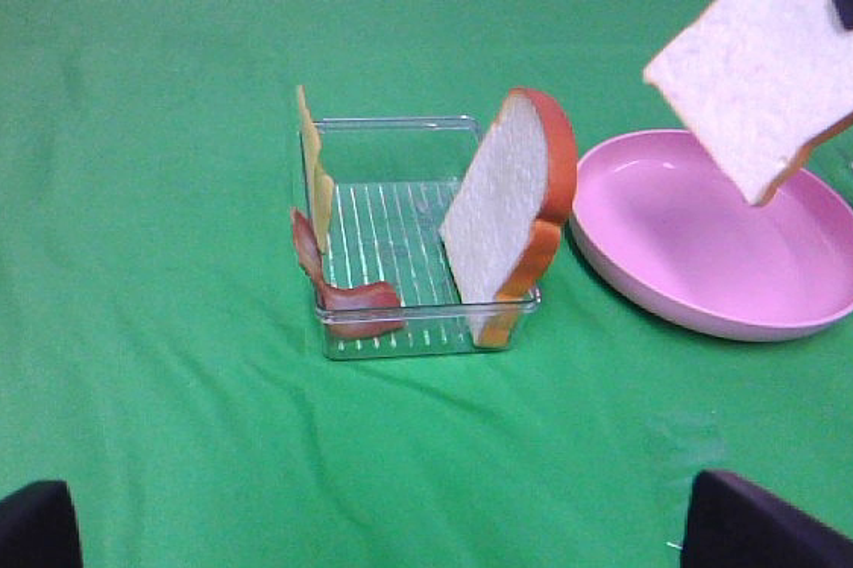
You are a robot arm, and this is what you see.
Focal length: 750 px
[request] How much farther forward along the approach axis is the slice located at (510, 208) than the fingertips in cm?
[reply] Approximately 32.5 centimeters.
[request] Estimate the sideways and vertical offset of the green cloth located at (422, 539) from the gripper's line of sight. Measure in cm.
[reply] Right by 2.5 centimeters, down by 16.7 centimeters.
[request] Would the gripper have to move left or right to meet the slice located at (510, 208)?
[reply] Right.
